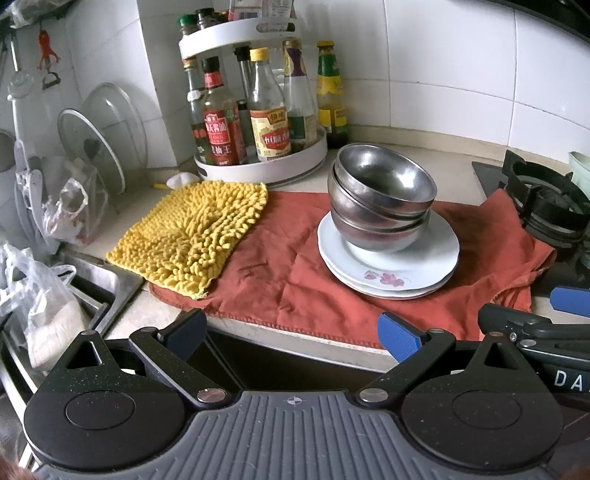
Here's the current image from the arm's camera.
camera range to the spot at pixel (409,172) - 291 millimeters
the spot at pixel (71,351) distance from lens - 66 millimeters
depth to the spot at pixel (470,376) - 60 millimeters
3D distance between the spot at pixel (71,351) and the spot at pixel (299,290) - 257 millimeters
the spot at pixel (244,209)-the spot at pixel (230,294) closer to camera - the spot at pixel (230,294)
